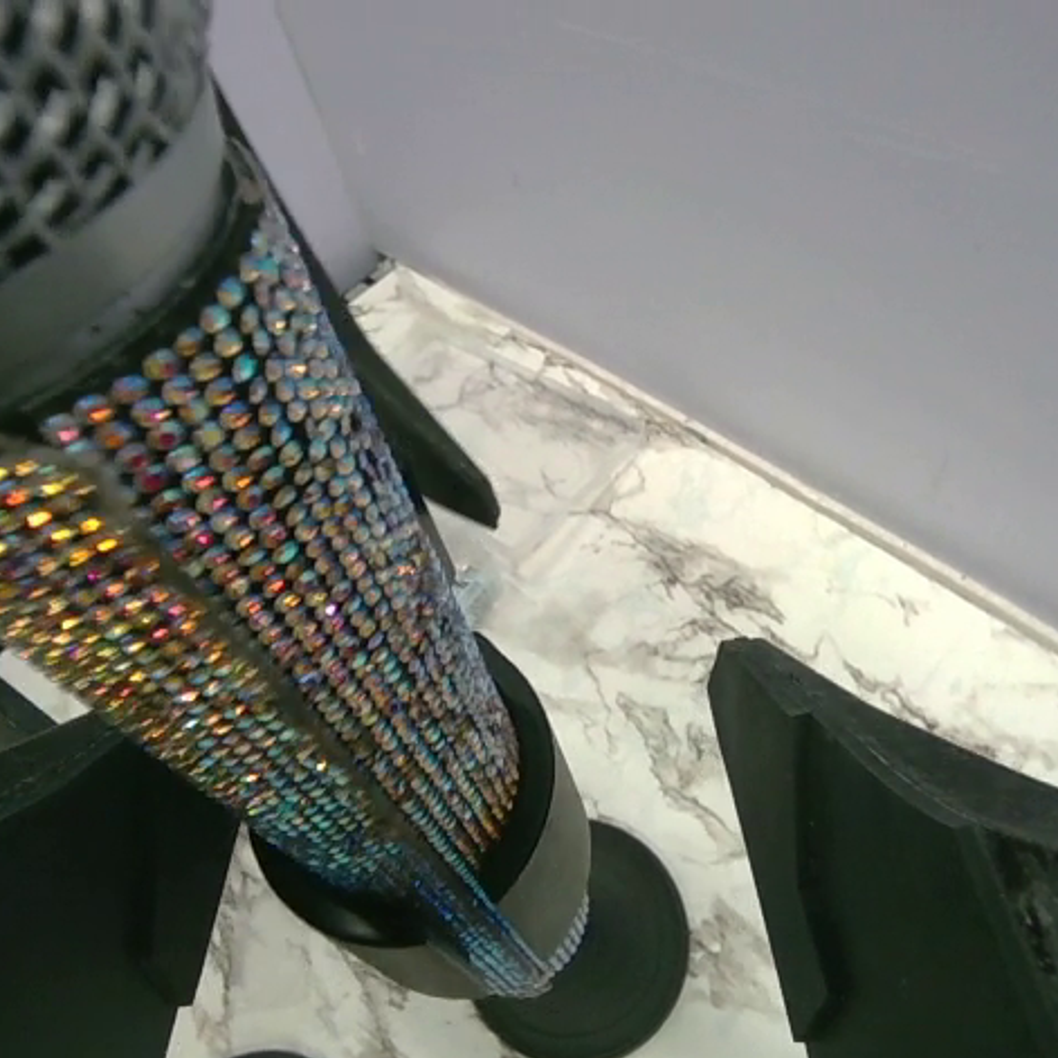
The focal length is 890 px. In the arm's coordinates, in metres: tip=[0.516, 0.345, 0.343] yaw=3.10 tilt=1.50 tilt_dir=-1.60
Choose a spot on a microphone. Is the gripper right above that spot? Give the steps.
Microphone: at (86, 405)
Going straight down, the gripper lands at: (638, 981)
Offset right in the image ≈ -0.007 m
Offset up in the image ≈ -0.029 m (as if seen from straight overhead; perspective puts the point's pixel above the landing spot)
Image right, in the arm's axes = (cos(yaw), sin(yaw)) = (cos(3.10), sin(3.10)) = (-0.999, 0.042)
Image up, in the arm's axes = (-sin(yaw), cos(yaw)) = (-0.042, -0.999)
Move = offset right × image right + offset up × image up = -0.007 × (-0.999, 0.042) + (-0.029) × (-0.042, -0.999) = (0.008, 0.029) m
New position = tip + move = (0.516, 0.345) + (0.008, 0.029) = (0.524, 0.374) m
Length of the move = √(0.008² + 0.029²) = 0.030 m
Lined up (within 0.02 m)? 0.030 ≥ 0.02, so no
